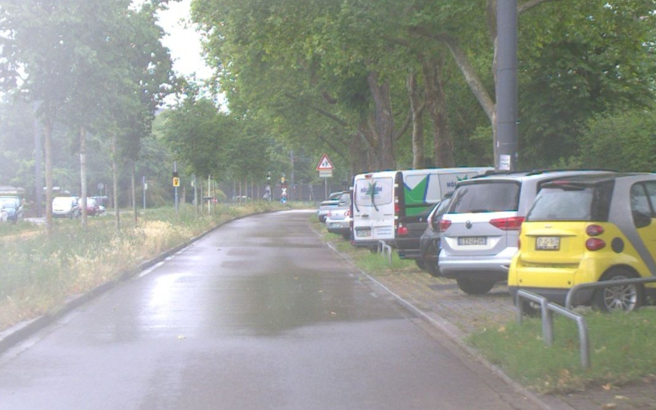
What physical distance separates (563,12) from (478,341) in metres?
29.7

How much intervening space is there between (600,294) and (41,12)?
549 inches

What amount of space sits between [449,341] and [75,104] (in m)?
14.7

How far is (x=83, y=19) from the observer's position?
32617 millimetres

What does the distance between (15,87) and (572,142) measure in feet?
119

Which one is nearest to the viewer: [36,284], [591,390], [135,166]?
[591,390]

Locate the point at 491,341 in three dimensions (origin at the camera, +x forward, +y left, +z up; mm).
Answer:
(19085, -1479, -1225)

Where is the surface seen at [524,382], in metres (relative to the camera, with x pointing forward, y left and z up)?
(15.97, -1.49, -1.34)

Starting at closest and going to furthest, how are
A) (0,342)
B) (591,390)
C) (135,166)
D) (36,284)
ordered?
1. (591,390)
2. (0,342)
3. (36,284)
4. (135,166)

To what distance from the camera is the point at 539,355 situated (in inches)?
645

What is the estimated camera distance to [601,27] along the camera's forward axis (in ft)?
194

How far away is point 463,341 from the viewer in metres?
20.2

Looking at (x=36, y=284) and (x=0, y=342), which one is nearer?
(x=0, y=342)

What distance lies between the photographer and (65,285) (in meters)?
27.0

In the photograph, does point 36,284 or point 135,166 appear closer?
point 36,284

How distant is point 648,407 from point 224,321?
33.2ft

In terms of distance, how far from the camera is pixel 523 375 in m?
15.9

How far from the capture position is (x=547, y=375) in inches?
609

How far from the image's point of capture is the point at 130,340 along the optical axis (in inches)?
797

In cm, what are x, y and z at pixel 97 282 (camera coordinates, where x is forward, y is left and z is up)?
(2914, 320, -107)

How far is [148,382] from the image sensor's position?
53.3 feet

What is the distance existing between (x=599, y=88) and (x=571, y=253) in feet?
141
